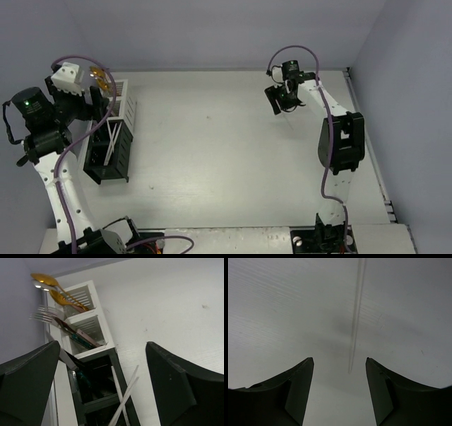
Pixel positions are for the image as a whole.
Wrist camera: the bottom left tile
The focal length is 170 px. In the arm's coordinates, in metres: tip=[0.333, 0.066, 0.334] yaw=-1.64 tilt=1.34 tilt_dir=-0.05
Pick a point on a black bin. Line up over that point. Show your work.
Black bin: pixel (117, 364)
Going straight down, the gripper lands at: (115, 379)
Offset right in the picture ≈ 0.005 m
Offset up in the picture ≈ 0.028 m
Picture right, in the arm's axes = (cos(yaw), sin(yaw)) = (cos(-1.64), sin(-1.64)) = (-0.069, -0.998)
Picture up, in the arm's axes = (-sin(yaw), cos(yaw)) = (0.998, -0.069)
Move = offset right * picture right + offset up * picture up = 0.005 * (-0.069, -0.998) + 0.028 * (0.998, -0.069) = (0.028, -0.007) m
New position = tip + move = (0.333, 0.066) + (0.028, -0.007) = (0.361, 0.059) m
Distance to move = sqrt(0.028^2 + (-0.007)^2) = 0.029 m
Lined up to begin with (within 0.02 m)? 0.029 >= 0.02, so no
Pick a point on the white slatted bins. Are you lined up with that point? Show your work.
White slatted bins: pixel (85, 296)
Going straight down, the gripper lands at: (115, 379)
Offset right in the picture ≈ -0.080 m
Offset up in the picture ≈ 0.223 m
Picture right, in the arm's axes = (cos(yaw), sin(yaw)) = (cos(-1.64), sin(-1.64)) = (-0.069, -0.998)
Picture up, in the arm's axes = (-sin(yaw), cos(yaw)) = (0.998, -0.069)
Move = offset right * picture right + offset up * picture up = -0.080 * (-0.069, -0.998) + 0.223 * (0.998, -0.069) = (0.228, 0.064) m
New position = tip + move = (0.333, 0.066) + (0.228, 0.064) = (0.561, 0.130) m
Distance to move = sqrt(0.228^2 + 0.064^2) = 0.237 m
Lined up (within 0.02 m)? 0.237 >= 0.02, so no
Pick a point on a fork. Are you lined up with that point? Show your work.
Fork: pixel (48, 315)
Going straight down, the gripper lands at: (115, 379)
Offset right in the picture ≈ -0.134 m
Offset up in the picture ≈ 0.122 m
Picture right, in the arm's axes = (cos(yaw), sin(yaw)) = (cos(-1.64), sin(-1.64)) = (-0.069, -0.998)
Picture up, in the arm's axes = (-sin(yaw), cos(yaw)) = (0.998, -0.069)
Move = offset right * picture right + offset up * picture up = -0.134 * (-0.069, -0.998) + 0.122 * (0.998, -0.069) = (0.131, 0.125) m
New position = tip + move = (0.333, 0.066) + (0.131, 0.125) = (0.464, 0.191) m
Distance to move = sqrt(0.131^2 + 0.125^2) = 0.181 m
Lined up (within 0.02 m)? 0.181 >= 0.02, so no
